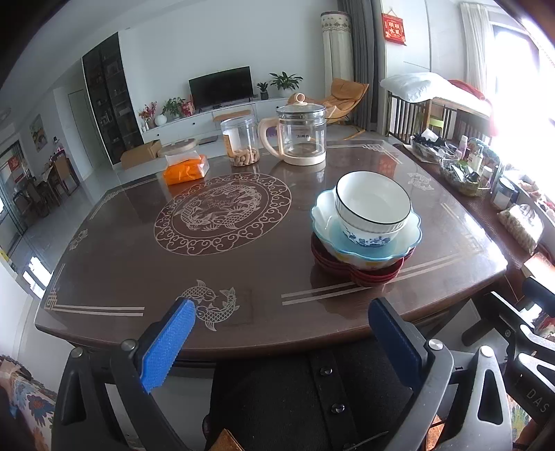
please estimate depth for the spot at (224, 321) The depth of the spot at (224, 321) is 11.9in.
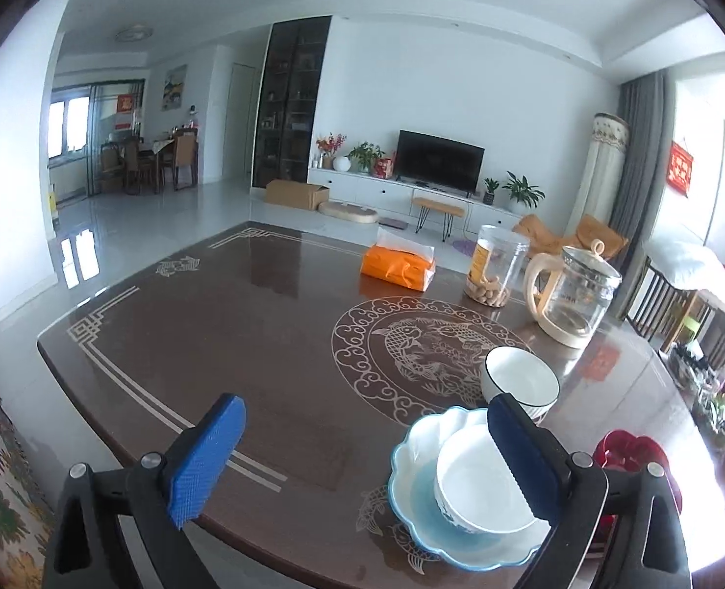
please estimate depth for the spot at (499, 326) The depth of the spot at (499, 326) is 21.7in.
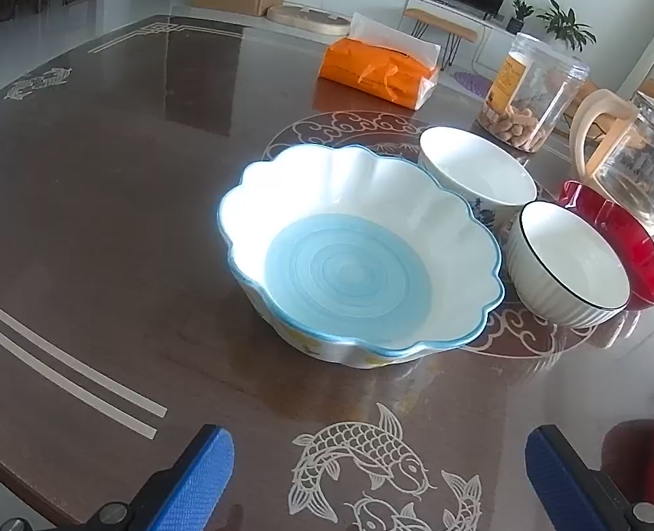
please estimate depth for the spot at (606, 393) The depth of the spot at (606, 393) is 10.0in.
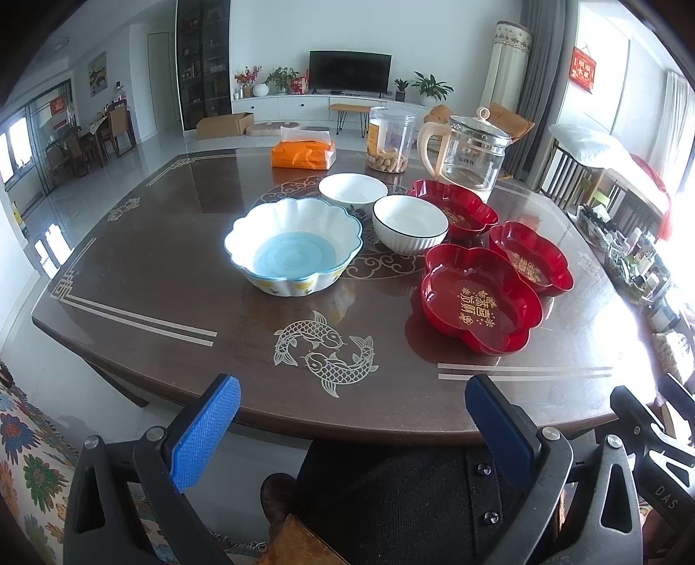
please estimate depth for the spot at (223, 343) The depth of the spot at (223, 343) is 10.9in.
